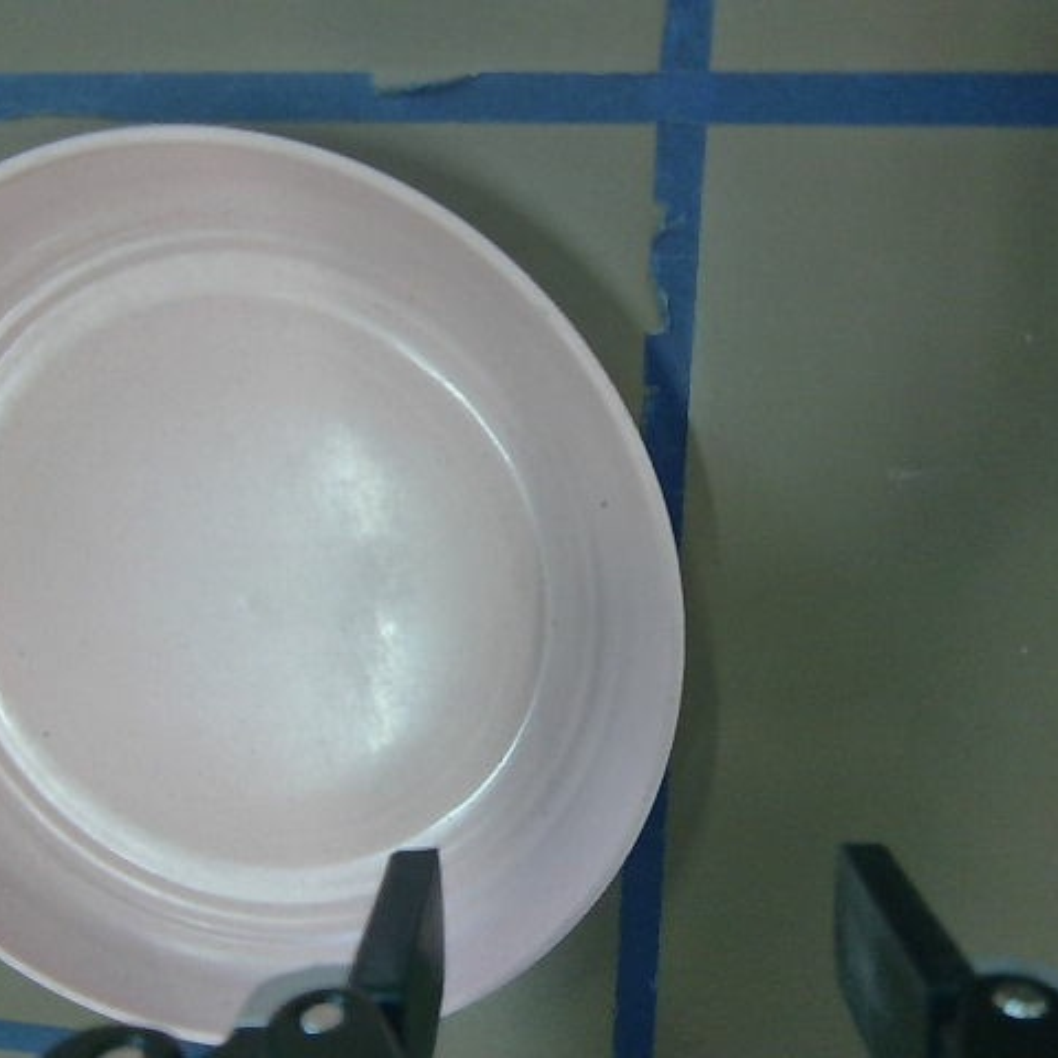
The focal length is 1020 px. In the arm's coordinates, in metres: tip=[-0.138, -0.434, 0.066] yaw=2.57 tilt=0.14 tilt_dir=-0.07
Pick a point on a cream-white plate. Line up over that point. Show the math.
Cream-white plate: at (265, 567)
Where the gripper would land: (649, 762)
Gap right in the picture: about -0.089 m
Gap up in the picture: about 0.037 m
Picture right, in the arm's axes = (cos(yaw), sin(yaw)) = (cos(2.57), sin(2.57)) = (-0.841, 0.541)
Picture up, in the arm's axes = (-sin(yaw), cos(yaw)) = (-0.541, -0.841)
Move = gap right * picture right + gap up * picture up = -0.089 * (-0.841, 0.541) + 0.037 * (-0.541, -0.841) = (0.055, -0.079) m
New position = tip + move = (-0.138, -0.434) + (0.055, -0.079) = (-0.083, -0.513) m
Distance to move = sqrt(0.055^2 + (-0.079)^2) = 0.096 m
Lined up to begin with (within 0.02 m)? 0.096 >= 0.02, so no
